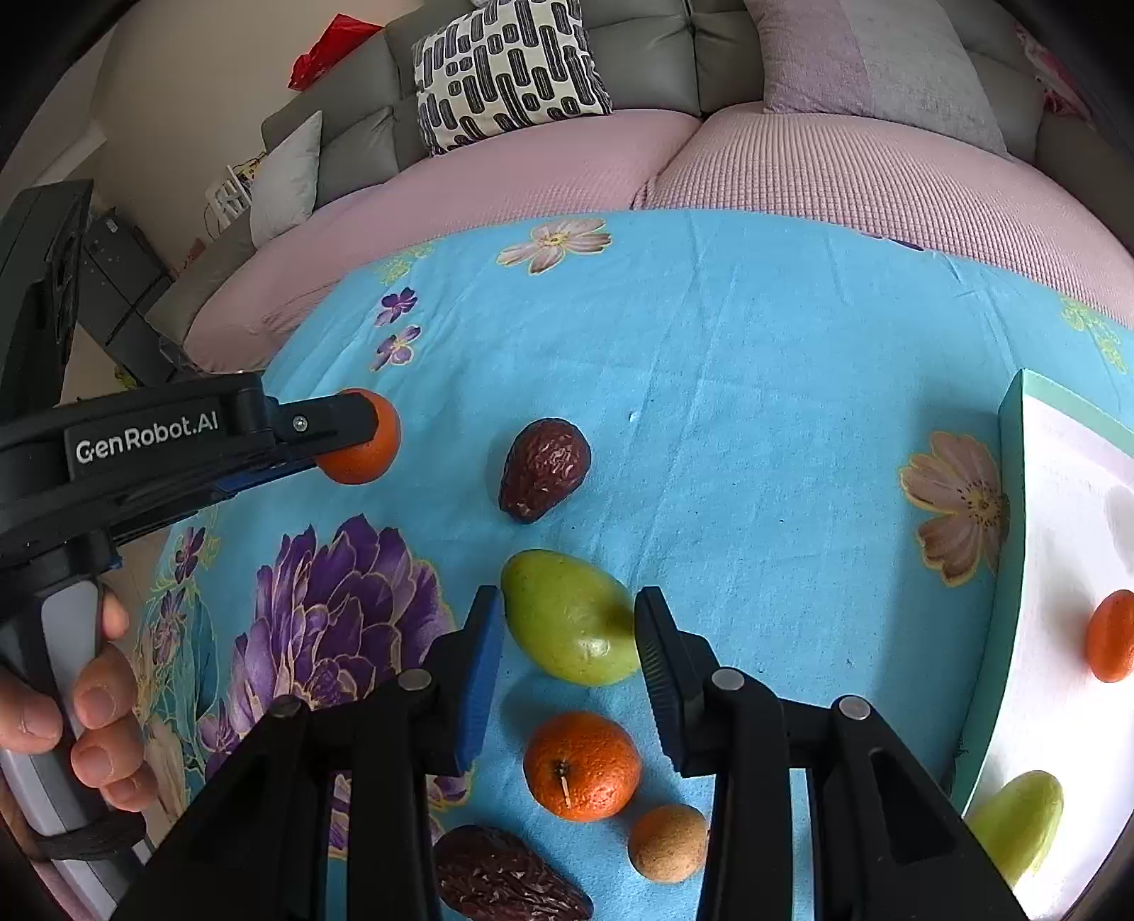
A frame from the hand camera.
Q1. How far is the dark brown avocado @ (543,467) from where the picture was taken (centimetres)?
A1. About 16.8 centimetres

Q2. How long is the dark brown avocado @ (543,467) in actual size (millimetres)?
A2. About 46 millimetres

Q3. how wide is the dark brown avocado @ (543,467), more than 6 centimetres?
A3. No

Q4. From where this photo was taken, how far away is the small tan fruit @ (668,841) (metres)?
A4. About 0.088 metres

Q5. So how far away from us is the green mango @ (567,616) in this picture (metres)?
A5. About 0.112 metres

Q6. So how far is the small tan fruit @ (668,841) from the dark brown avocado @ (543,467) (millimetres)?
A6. About 137 millimetres

